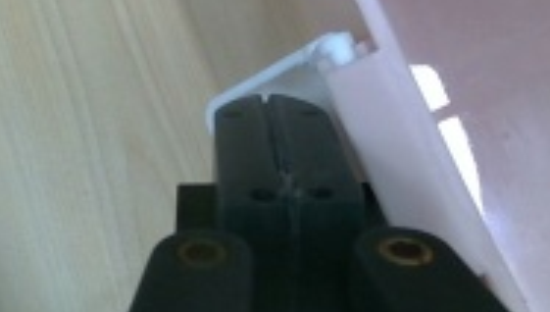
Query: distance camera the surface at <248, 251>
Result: 7.5 cm
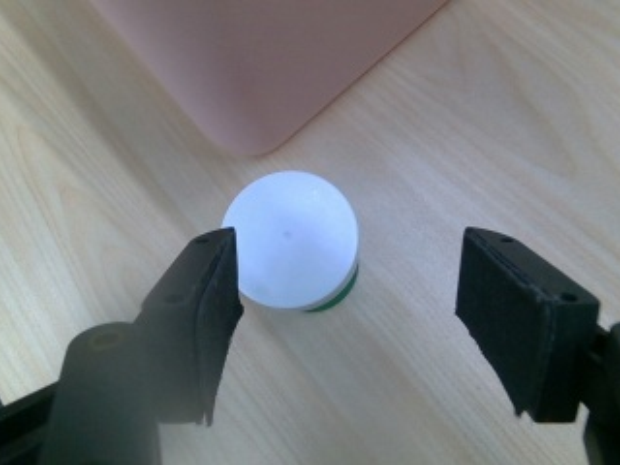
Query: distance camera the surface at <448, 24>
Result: 18.9 cm
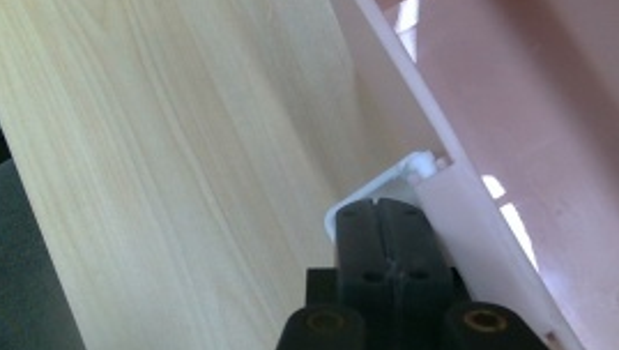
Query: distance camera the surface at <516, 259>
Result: 8.3 cm
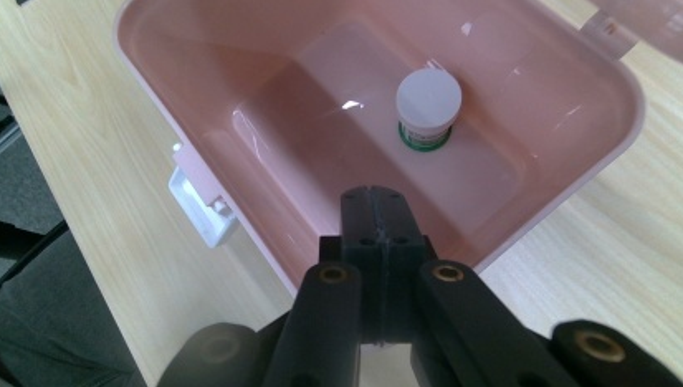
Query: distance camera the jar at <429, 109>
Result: 22.4 cm
